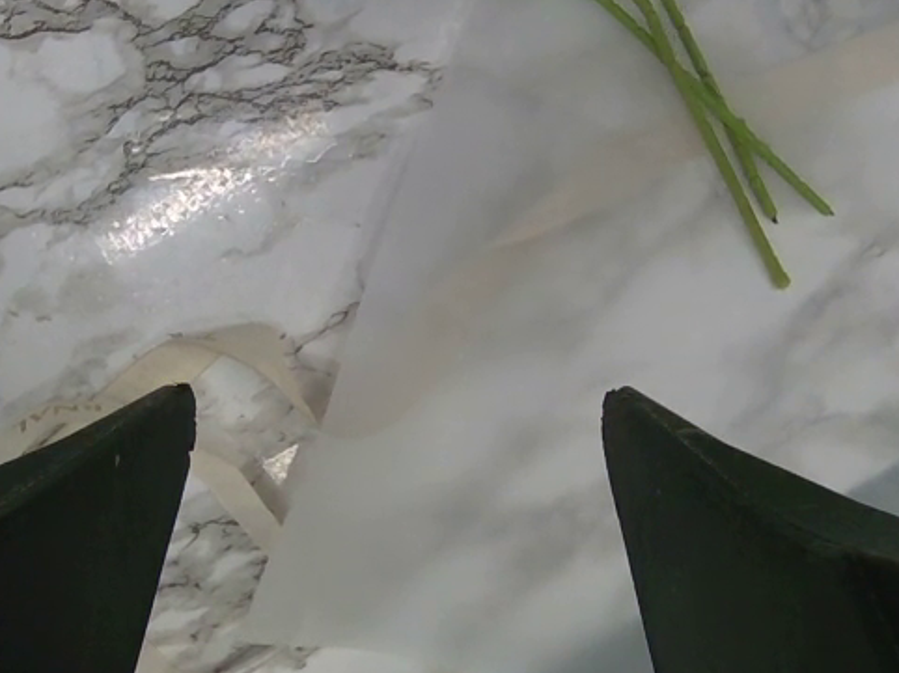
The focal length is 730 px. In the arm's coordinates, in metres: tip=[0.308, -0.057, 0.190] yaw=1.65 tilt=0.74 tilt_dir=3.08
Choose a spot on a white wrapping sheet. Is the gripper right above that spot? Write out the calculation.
White wrapping sheet: pixel (564, 256)
Going straight down, the gripper lands at: (362, 299)
Offset right in the image ≈ 0.091 m
Offset up in the image ≈ 0.018 m
Image right, in the arm's axes = (cos(yaw), sin(yaw)) = (cos(1.65), sin(1.65)) = (-0.079, 0.997)
Image up, in the arm's axes = (-sin(yaw), cos(yaw)) = (-0.997, -0.079)
Move = offset right * image right + offset up * image up = 0.091 * (-0.079, 0.997) + 0.018 * (-0.997, -0.079) = (-0.025, 0.089) m
New position = tip + move = (0.308, -0.057) + (-0.025, 0.089) = (0.283, 0.032) m
Length of the move = sqrt((-0.025)^2 + 0.089^2) = 0.092 m
Lined up (within 0.02 m)? 0.092 >= 0.02, so no
